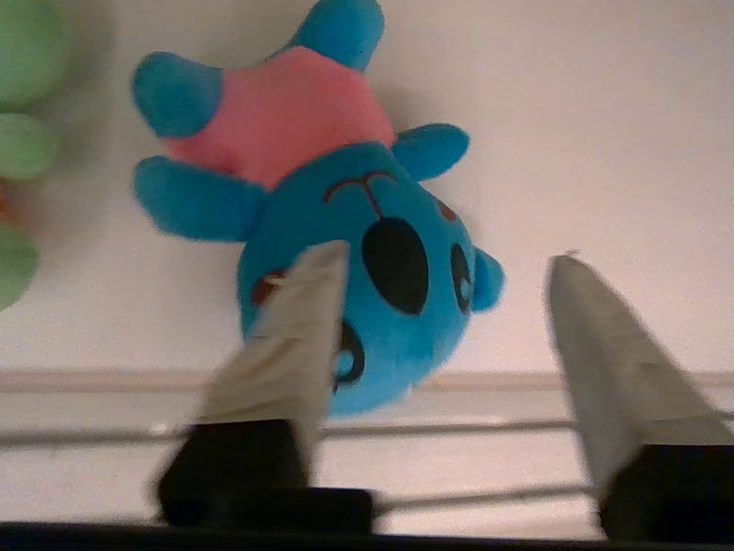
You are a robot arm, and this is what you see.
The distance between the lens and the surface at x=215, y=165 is 200 millimetres.
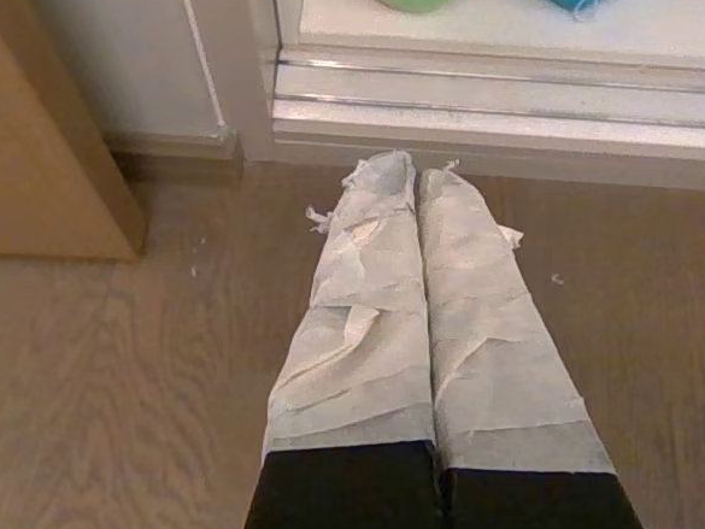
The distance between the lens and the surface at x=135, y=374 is 723 millimetres.
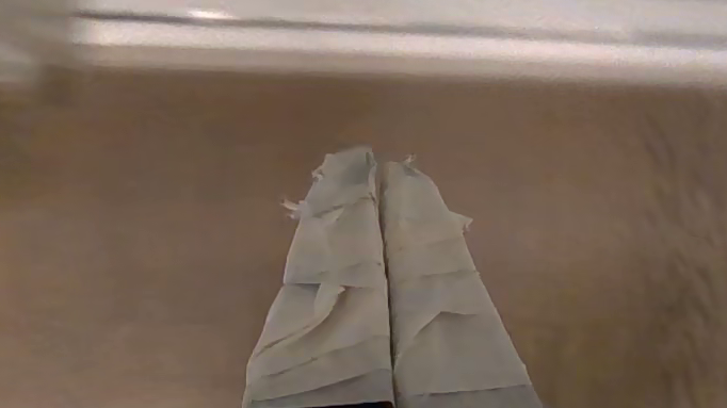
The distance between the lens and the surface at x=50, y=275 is 585 millimetres.
